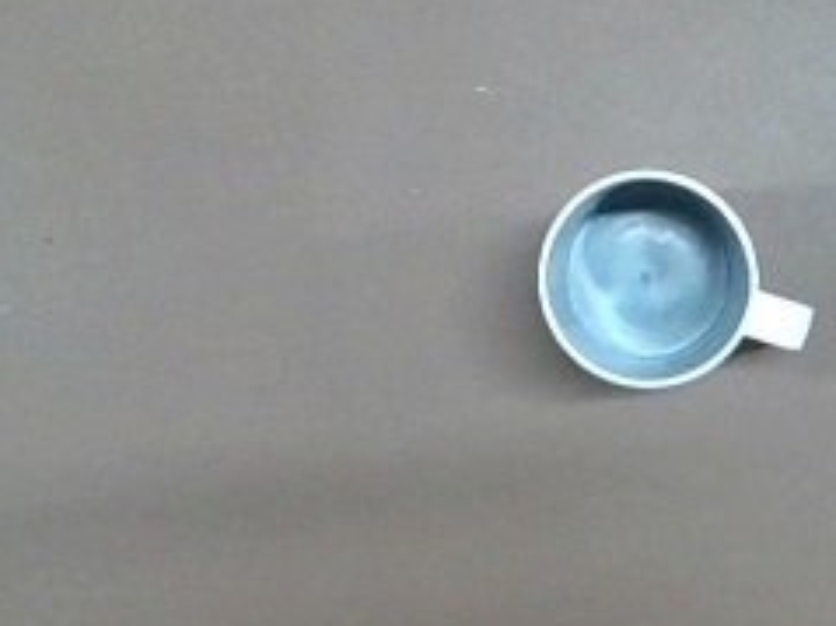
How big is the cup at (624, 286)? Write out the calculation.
True size ≈ 9.3 cm
Edge pixels: (543, 310), (754, 248)
Size in the image = sqrt((754 - 543)^2 + (310 - 248)^2) = 220 px
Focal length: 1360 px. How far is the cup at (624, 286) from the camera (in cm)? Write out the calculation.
Distance from the camera = focal length * true size / size in the image = 1360 * 9.3 / 220 = 57.5 cm
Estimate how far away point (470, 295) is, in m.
0.606
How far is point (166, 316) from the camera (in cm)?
61.1
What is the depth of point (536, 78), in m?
0.587
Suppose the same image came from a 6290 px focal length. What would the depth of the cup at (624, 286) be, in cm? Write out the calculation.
Distance from the camera = focal length * true size / size in the image = 6290 * 9.3 / 220 = 265.9 cm
